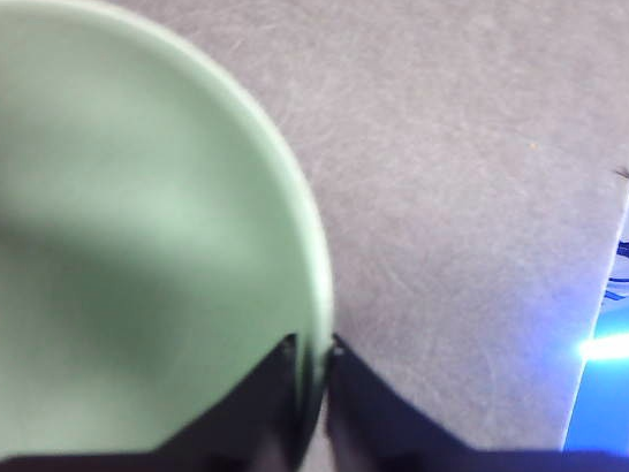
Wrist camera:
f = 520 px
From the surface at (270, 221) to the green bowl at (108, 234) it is 2 inches.
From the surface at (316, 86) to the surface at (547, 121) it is 4 inches.
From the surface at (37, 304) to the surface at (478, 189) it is 8 inches.
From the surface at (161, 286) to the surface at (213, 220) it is 1 inch.
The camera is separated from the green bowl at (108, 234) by 7 inches.
